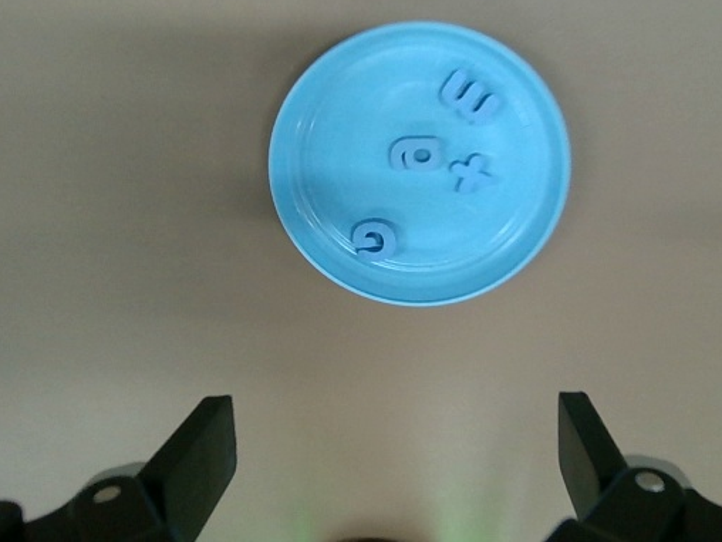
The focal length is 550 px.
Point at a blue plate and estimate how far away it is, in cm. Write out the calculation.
Position in the image: (421, 158)
Edges: (269, 163), (569, 163)
Apparent span = 569 - 269 = 300 px
True span ~ 19.4 cm
Distance from the camera = focal length * true span / apparent span = 550 * 19.4 / 300 = 35.6 cm
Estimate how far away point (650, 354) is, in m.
0.447
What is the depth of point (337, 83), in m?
0.348
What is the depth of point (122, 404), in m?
0.456
